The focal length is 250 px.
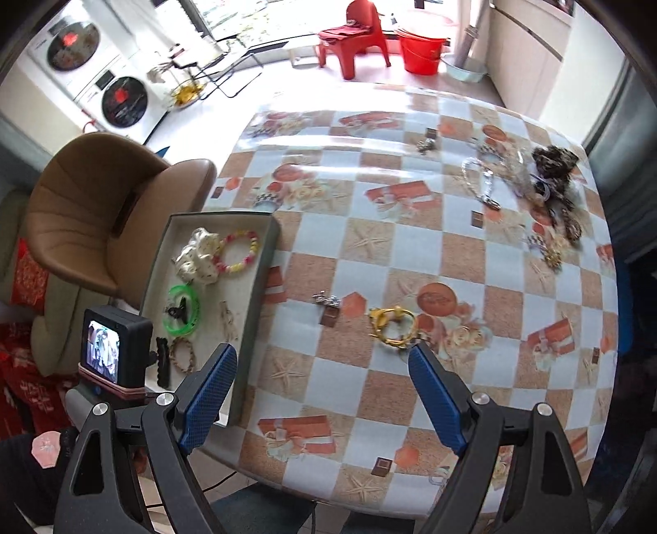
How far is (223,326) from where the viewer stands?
333 mm

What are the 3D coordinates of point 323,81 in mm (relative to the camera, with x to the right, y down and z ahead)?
(11, -1329, 1305)

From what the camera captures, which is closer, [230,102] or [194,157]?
[194,157]

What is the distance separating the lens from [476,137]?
335mm

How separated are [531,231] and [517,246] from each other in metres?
0.044

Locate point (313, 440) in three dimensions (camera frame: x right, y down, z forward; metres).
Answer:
(-0.010, 0.200, 0.270)

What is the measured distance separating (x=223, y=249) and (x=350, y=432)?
0.314 metres

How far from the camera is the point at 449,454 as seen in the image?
0.229m

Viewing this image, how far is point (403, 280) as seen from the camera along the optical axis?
1.002 feet

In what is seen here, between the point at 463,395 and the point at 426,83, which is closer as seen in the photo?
the point at 463,395

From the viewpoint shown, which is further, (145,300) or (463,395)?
(145,300)

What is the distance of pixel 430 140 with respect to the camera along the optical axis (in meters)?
0.353

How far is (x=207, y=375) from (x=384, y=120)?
1.531 feet

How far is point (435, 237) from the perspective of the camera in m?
0.311

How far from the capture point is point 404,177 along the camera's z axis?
34.5 centimetres

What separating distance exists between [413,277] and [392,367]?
4.51 inches

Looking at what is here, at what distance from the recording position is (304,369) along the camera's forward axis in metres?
0.299
